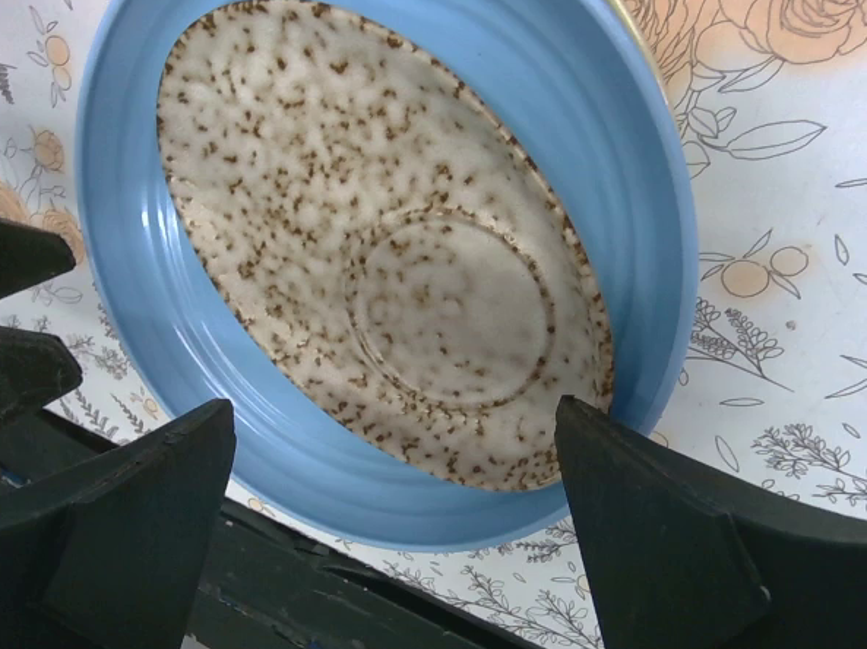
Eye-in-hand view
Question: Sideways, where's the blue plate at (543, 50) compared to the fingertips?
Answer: right 0.036 m

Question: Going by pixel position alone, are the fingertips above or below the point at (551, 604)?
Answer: above

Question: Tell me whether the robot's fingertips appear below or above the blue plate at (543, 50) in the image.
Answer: below

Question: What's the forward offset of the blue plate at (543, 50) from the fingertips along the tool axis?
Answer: roughly 0.062 m

